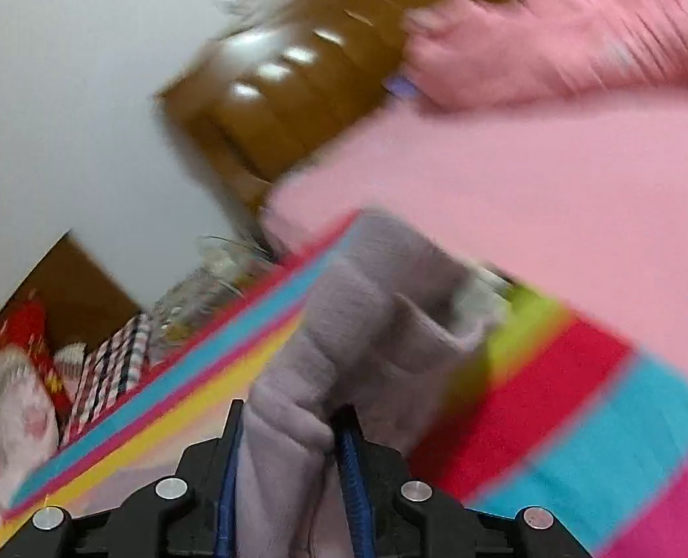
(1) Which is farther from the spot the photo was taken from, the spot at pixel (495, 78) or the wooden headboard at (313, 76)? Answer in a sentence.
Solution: From the camera's viewpoint, the farther of the spot at pixel (495, 78) and the wooden headboard at (313, 76) is the wooden headboard at (313, 76).
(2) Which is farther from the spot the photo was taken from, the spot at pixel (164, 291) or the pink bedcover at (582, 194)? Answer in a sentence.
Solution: From the camera's viewpoint, the farther of the spot at pixel (164, 291) and the pink bedcover at (582, 194) is the spot at pixel (164, 291).
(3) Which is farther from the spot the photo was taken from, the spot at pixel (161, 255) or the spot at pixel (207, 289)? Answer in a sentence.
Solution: From the camera's viewpoint, the farther of the spot at pixel (161, 255) and the spot at pixel (207, 289) is the spot at pixel (161, 255).
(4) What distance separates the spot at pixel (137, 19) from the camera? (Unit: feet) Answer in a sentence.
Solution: Measured from the camera, the spot at pixel (137, 19) is 3.9 feet away.
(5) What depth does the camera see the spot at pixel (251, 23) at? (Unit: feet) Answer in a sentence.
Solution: Seen from the camera, the spot at pixel (251, 23) lies at a depth of 4.3 feet.
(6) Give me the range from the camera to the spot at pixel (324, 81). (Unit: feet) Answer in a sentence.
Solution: Looking through the camera, the spot at pixel (324, 81) is about 4.5 feet away.
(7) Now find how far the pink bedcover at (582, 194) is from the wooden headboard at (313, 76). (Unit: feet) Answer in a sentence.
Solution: Measured in 3D, the distance from the wooden headboard at (313, 76) to the pink bedcover at (582, 194) is 3.9 feet.
